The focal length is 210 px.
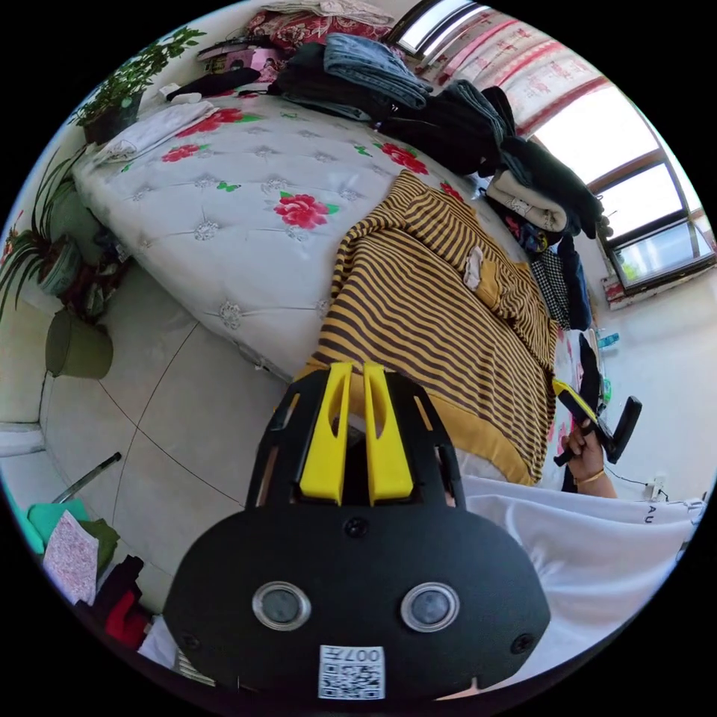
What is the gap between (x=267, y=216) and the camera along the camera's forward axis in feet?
0.753

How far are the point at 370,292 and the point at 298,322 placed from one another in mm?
94

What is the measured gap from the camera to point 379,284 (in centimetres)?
26.0

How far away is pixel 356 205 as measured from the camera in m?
0.295

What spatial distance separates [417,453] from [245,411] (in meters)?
0.988

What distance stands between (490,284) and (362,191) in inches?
11.91

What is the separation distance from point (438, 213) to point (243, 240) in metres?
0.369

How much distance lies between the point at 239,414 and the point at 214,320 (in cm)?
79.2

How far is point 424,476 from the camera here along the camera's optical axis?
6.4cm

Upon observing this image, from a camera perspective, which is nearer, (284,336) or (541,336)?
(284,336)

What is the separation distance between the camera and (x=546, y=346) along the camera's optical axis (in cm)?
45.4

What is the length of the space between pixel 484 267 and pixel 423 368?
28.1cm

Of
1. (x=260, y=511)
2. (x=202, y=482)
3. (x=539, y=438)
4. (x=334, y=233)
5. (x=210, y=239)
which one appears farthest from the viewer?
(x=202, y=482)

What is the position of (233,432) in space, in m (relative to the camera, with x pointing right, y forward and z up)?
(-0.591, 0.831, -0.320)

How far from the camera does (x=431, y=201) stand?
0.367 metres

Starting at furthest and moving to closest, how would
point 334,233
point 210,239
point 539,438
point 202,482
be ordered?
1. point 202,482
2. point 539,438
3. point 334,233
4. point 210,239

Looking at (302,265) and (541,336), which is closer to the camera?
(302,265)

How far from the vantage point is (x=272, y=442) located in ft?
0.241

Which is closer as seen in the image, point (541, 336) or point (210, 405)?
point (541, 336)

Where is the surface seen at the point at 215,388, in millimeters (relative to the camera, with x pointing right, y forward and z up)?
(-674, 827, -118)

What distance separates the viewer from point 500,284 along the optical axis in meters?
0.366

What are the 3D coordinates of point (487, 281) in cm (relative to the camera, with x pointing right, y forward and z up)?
(24.7, 35.2, 15.9)

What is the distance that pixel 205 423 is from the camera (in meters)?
0.786
